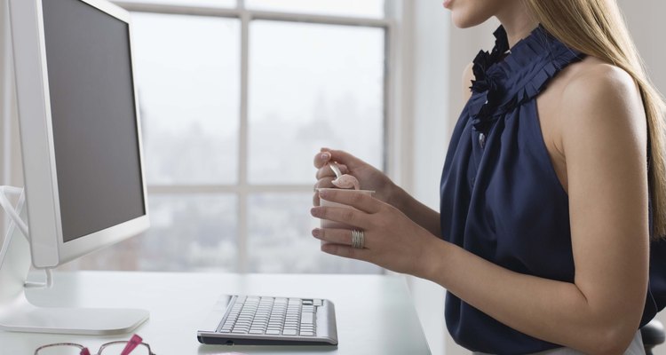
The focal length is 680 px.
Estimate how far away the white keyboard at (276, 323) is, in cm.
103.8
